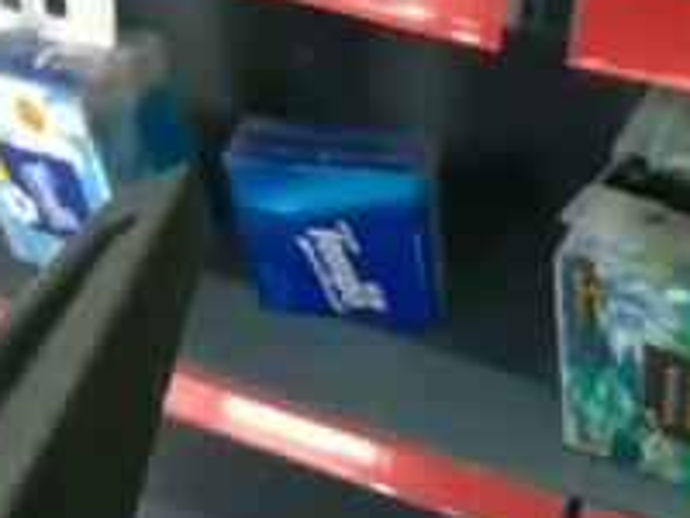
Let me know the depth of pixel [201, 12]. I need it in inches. 41.6 in, roughly.
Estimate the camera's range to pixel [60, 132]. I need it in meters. The depth is 0.868 m.
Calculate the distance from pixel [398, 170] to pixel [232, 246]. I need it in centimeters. Just about 24.1 cm.
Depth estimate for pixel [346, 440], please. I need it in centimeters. It's roughly 82.6 cm from the lens.
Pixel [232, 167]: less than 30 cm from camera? No
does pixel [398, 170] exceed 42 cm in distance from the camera Yes
